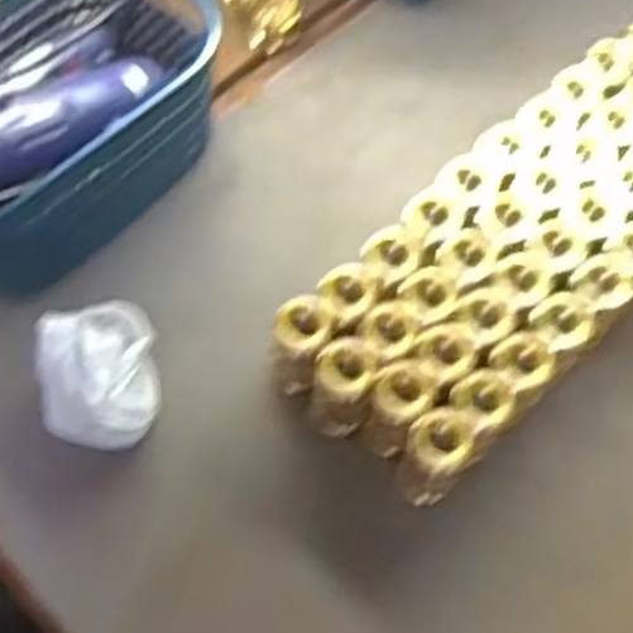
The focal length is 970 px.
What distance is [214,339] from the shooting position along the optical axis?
22.43 inches

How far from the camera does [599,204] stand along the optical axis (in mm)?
567

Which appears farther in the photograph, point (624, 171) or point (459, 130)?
point (459, 130)

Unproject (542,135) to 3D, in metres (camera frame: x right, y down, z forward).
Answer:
(0.136, -0.109, 0.584)

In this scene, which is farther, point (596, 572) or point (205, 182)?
point (205, 182)

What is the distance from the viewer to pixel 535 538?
55.0cm

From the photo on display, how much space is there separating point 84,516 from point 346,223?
9.21 inches

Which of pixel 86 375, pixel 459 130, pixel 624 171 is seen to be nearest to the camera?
pixel 86 375

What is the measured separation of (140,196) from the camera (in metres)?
0.599

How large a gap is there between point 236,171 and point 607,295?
245mm

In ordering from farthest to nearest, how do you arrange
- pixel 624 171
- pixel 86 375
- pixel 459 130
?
1. pixel 459 130
2. pixel 624 171
3. pixel 86 375

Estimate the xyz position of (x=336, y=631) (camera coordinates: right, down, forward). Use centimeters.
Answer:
(1.0, 16.4, 51.2)

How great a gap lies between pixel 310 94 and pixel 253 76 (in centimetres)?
4.5

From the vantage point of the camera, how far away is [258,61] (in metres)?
0.682

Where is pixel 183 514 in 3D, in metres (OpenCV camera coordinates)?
(-0.072, 0.108, 0.528)

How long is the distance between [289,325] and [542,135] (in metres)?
0.197

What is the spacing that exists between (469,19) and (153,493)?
1.335 feet

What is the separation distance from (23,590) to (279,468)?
0.492 ft

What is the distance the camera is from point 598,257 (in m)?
0.554

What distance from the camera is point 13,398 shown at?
1.808 feet

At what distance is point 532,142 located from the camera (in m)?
0.582

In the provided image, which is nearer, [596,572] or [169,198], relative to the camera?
[596,572]

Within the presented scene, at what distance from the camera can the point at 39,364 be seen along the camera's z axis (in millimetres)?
530
